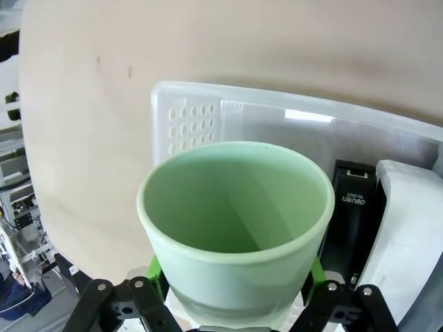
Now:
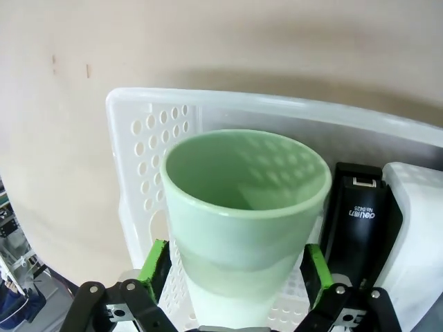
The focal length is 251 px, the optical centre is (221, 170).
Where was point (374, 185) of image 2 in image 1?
[365, 176]
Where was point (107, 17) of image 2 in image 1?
[150, 27]
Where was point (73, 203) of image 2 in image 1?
[99, 191]
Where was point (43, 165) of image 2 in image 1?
[75, 154]
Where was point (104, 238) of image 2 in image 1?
[125, 226]
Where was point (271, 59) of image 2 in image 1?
[284, 71]
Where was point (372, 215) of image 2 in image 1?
[362, 202]
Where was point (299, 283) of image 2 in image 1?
hidden
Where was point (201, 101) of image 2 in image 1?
[225, 93]
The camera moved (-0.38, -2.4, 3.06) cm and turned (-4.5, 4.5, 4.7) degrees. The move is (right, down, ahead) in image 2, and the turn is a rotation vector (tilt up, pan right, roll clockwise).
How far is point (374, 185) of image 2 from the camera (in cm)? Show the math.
In image 1: (365, 176)
Lens distortion: too large to triangulate
Depth by eye ~ 12.6 cm
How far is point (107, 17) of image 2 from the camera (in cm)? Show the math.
In image 1: (150, 27)
Lens distortion: too large to triangulate
Depth by eye ~ 17.0 cm
